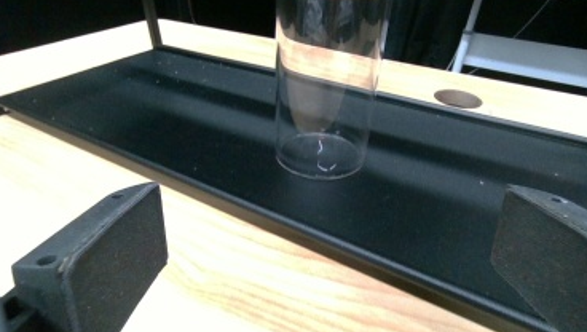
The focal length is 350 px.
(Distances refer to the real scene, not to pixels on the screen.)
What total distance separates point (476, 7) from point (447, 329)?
68.39 inches

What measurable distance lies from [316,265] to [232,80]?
0.800 feet

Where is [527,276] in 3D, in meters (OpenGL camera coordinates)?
(0.056, -0.027, -0.081)

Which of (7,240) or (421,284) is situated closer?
(421,284)

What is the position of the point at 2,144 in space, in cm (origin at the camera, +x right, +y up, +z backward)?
(-23.8, 1.8, -28.5)

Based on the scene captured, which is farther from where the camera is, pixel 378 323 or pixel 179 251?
pixel 179 251

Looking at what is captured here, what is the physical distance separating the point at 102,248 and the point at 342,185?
0.569 feet

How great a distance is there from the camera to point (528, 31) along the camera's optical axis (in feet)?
5.32

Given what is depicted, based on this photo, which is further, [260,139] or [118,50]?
[118,50]

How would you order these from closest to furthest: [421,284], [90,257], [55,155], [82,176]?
[90,257]
[421,284]
[82,176]
[55,155]

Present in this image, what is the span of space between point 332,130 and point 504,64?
1644 mm

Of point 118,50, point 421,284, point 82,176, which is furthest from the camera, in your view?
point 118,50

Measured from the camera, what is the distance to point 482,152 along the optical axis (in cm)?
26.0

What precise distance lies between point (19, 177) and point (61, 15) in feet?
3.65

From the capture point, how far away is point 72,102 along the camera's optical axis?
12.64 inches

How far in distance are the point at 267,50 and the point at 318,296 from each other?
16.22 inches

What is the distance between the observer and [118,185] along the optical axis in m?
0.24

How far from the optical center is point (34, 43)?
105.3cm

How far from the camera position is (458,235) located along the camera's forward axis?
19.1 cm

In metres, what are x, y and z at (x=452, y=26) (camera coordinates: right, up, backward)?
(0.809, 0.711, -1.755)

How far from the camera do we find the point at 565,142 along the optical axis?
0.27 m

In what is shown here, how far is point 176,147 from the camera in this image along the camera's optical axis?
25.9 cm

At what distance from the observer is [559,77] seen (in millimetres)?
1441
